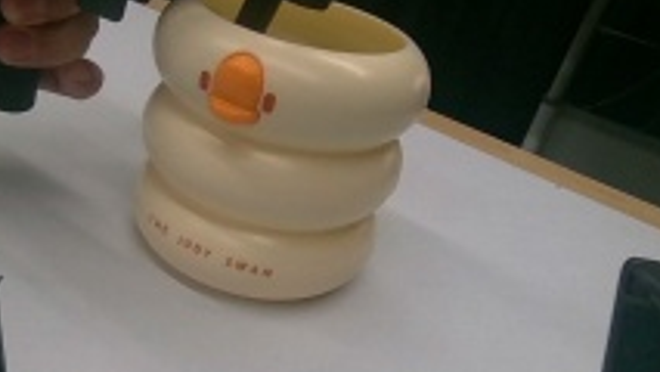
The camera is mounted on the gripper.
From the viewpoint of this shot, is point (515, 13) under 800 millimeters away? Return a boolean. false
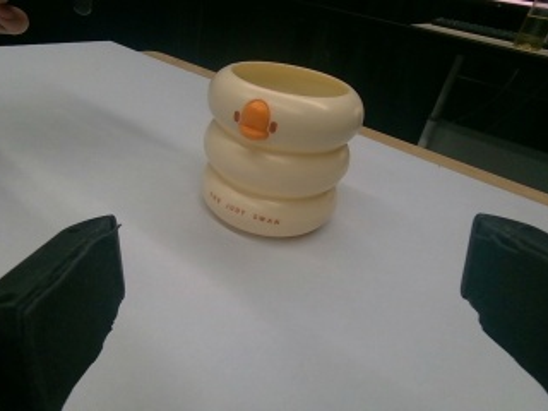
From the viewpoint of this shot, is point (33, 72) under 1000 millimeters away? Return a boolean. true
